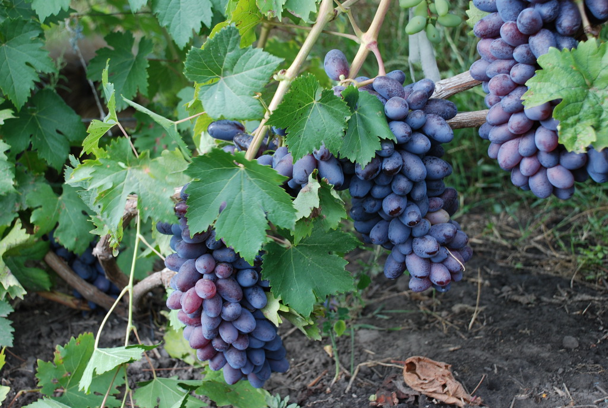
The estimated distance from the pale green leaf underside at (230, 75) to the bare wooden branch at (106, 249) is 38.0 cm.
Physically, the bunch of dark grapes hanging at (408, 183) is about 25.5 cm in length.
The bunch of dark grapes hanging at (408, 183) is approximately 11.9 cm in width.
From where the picture was taken, the bunch of dark grapes hanging at (408, 183) is about 78.0 cm away.
The distance separating the green grape leaf at (127, 182) and the bunch of dark grapes hanging at (408, 183) is roughly 31.5 cm.
Edge to edge, the green grape leaf at (127, 182) spans 13.0 cm.
The width of the pale green leaf underside at (230, 75) is 9.9 cm.
